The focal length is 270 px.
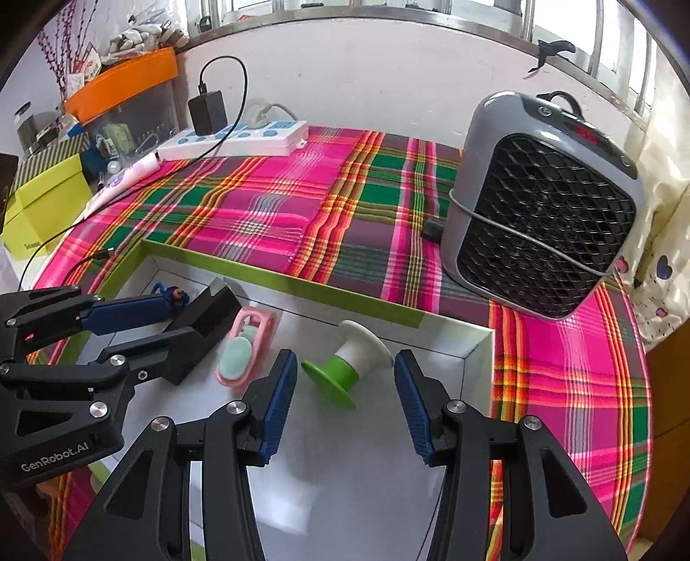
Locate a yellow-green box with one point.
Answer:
[43,202]

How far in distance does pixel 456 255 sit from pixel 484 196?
4.2 cm

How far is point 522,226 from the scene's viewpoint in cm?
11.2

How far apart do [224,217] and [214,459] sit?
213 mm

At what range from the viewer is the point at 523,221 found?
110mm

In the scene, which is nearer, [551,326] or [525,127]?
[525,127]

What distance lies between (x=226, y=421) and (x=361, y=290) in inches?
4.76

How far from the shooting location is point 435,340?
0.132 meters

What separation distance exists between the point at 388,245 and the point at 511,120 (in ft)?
0.410

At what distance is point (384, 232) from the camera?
0.670 feet

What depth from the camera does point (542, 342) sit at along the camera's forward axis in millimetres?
143

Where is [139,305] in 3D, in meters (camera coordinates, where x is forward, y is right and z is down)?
(0.118, -0.115, 0.009)

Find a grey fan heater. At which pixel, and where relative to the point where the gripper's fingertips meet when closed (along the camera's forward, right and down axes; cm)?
[543, 202], offset (-3.2, 9.7, -7.9)

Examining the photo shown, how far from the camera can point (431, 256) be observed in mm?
187

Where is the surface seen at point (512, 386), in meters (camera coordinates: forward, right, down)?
(0.127, 0.101, 0.058)

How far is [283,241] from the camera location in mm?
199

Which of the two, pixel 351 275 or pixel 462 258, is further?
pixel 351 275

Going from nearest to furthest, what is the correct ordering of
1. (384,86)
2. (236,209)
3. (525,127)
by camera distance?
(525,127) < (236,209) < (384,86)

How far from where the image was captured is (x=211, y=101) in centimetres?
27.2
